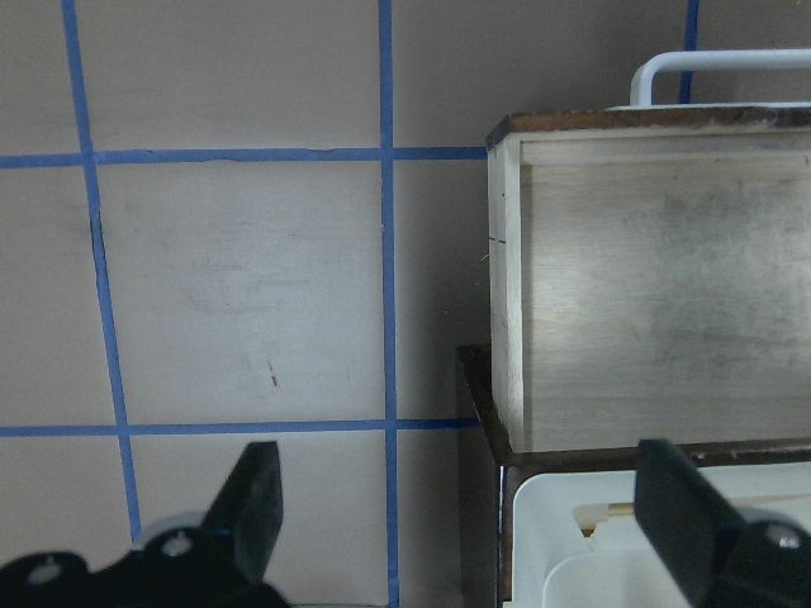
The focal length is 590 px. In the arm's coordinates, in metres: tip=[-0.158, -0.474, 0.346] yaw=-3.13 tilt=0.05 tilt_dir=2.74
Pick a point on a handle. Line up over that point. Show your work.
Handle: pixel (769, 57)
Going straight down, the gripper lands at: (421, 258)
Offset right in the image ≈ 0.229 m
Offset up in the image ≈ 0.140 m
Image right, in the arm's axes = (cos(yaw), sin(yaw)) = (cos(-3.13), sin(-3.13)) = (-1.000, -0.012)
Image up, in the arm's axes = (-sin(yaw), cos(yaw)) = (0.012, -1.000)
Move = offset right · image right + offset up · image up = 0.229 · (-1.000, -0.012) + 0.140 · (0.012, -1.000) = (-0.227, -0.143) m
Goal = tip + move = (-0.158, -0.474) + (-0.227, -0.143) = (-0.385, -0.617) m
Length of the move = √((-0.227)² + (-0.143)²) = 0.268 m
Lined up before moving (within 0.02 m)? 0.268 ≥ 0.02, so no
